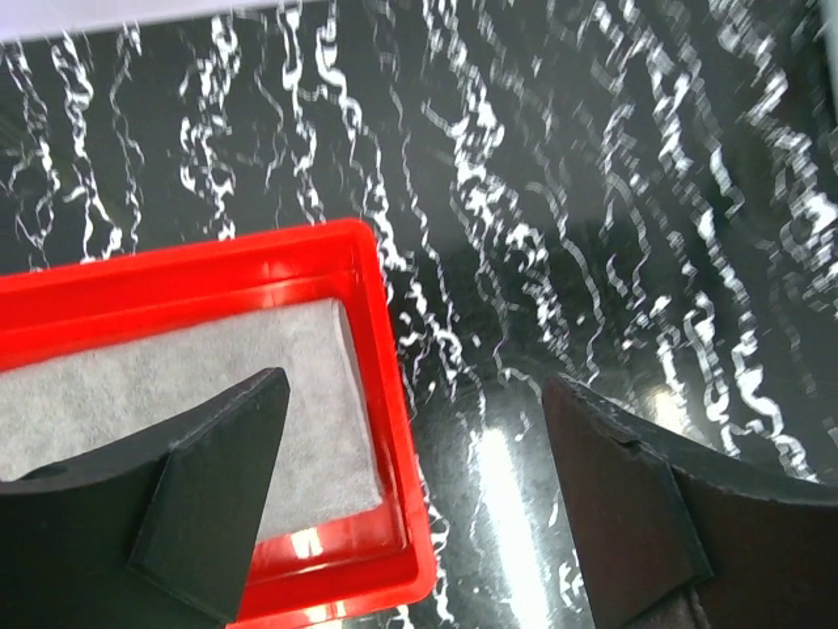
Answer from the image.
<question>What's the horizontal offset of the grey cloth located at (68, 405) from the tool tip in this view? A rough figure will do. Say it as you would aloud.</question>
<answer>Left by twenty-nine centimetres</answer>
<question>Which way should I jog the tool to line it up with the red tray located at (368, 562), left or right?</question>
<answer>Left</answer>
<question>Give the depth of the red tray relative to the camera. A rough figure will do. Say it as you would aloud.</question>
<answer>Forty-one centimetres</answer>
